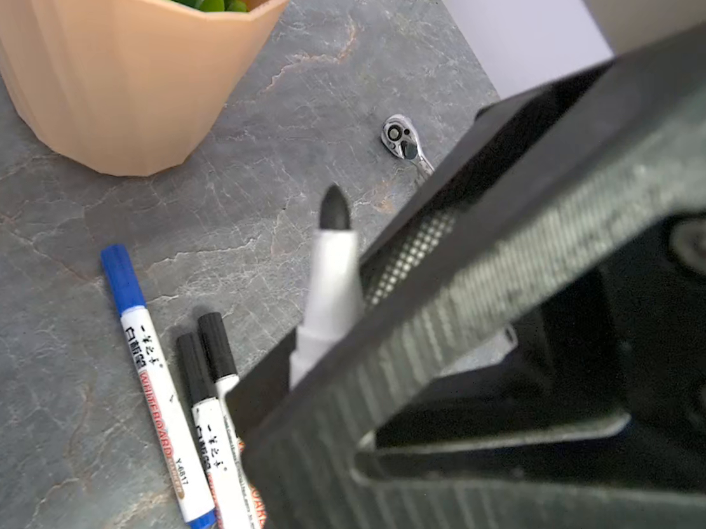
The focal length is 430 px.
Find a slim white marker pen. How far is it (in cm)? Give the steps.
Position in the image: (164, 406)
Opposite edges: (112, 245), (204, 528)
Apparent size = √((204 - 112)² + (528 - 245)²) = 298 px
True size ≈ 13.8 cm
Depth = focal length × true size / apparent size = 430 × 13.8 / 298 = 19.9 cm
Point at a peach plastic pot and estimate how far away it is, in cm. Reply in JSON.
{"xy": [122, 67], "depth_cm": 17.3}
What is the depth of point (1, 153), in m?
0.226
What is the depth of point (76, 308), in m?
0.215
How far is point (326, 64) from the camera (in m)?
0.400
